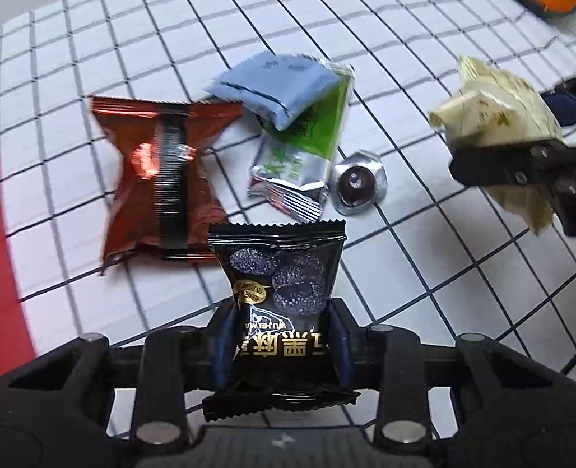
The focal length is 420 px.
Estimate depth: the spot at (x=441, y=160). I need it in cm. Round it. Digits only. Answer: 27
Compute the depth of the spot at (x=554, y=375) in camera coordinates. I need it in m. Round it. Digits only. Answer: 0.07
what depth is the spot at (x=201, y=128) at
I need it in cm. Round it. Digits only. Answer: 21
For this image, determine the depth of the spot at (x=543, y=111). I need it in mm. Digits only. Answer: 155
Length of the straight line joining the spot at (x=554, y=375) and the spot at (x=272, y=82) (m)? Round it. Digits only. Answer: 0.21
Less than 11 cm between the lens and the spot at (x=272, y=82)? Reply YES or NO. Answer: NO
